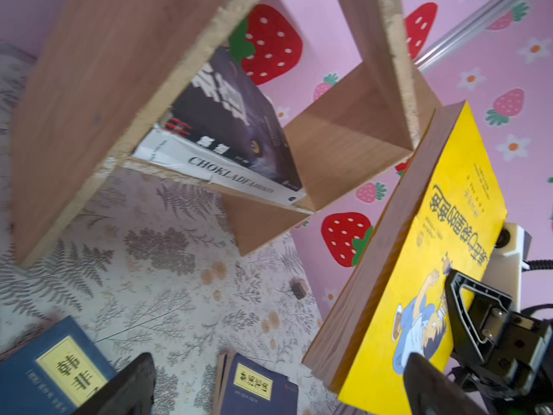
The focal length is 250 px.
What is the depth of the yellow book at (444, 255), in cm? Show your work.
Real size ≈ 21.6 cm
Opposite edges: (377, 414), (487, 155)
Apparent size = √((487 − 377)² + (414 − 155)²) = 281 px
Distance = focal length × real size ÷ apparent size = 250 × 21.6 ÷ 281 = 19.2 cm
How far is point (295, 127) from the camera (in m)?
0.559
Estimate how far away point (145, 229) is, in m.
0.437
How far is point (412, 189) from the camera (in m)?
0.182
